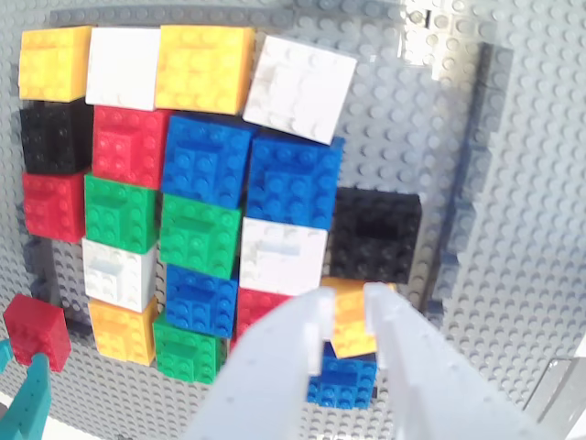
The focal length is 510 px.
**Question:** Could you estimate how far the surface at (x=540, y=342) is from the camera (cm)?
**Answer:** 21.9

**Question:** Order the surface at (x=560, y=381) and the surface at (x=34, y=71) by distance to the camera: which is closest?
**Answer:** surface at (x=34, y=71)

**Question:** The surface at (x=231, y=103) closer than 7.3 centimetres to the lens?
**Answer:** Nope

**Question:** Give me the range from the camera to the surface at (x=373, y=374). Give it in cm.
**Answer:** 20.9

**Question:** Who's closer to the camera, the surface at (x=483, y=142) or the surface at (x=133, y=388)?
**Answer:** surface at (x=483, y=142)

